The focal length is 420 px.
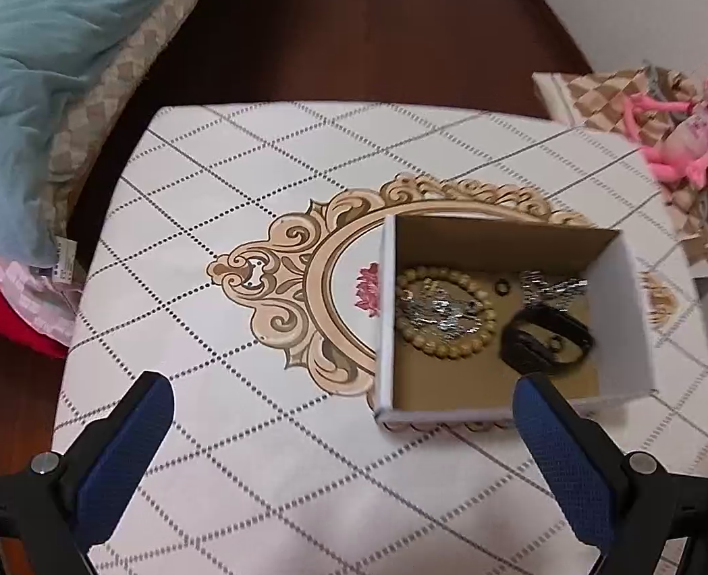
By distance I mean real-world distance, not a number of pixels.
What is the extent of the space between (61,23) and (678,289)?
2.367 ft

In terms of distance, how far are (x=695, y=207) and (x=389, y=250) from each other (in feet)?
2.646

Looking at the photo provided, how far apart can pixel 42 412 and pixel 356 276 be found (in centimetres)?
77.4

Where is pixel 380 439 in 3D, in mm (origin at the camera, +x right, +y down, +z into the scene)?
(18, 101, 263)

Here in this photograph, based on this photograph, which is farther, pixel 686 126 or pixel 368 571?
pixel 686 126

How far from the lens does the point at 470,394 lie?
0.899 ft

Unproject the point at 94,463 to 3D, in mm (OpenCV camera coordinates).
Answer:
(-53, 38, 69)

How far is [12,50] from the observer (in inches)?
10.11

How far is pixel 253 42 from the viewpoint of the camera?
113.2cm

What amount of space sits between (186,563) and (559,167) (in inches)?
18.30

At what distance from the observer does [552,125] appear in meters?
0.391

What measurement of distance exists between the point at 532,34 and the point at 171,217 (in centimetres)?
150.4

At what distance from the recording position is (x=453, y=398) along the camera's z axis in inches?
10.76

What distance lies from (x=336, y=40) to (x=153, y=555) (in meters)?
1.336

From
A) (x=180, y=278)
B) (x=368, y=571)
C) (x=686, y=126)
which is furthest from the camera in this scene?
(x=686, y=126)

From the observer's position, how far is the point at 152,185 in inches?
13.49

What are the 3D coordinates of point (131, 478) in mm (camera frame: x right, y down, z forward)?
(-52, 47, 81)

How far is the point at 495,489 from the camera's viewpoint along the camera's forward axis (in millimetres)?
248

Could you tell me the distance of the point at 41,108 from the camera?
0.302 meters

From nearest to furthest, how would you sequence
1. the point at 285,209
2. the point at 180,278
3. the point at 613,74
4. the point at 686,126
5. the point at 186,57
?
the point at 180,278 < the point at 285,209 < the point at 686,126 < the point at 613,74 < the point at 186,57

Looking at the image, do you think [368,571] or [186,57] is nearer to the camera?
[368,571]

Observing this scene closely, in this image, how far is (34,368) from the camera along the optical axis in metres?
0.683
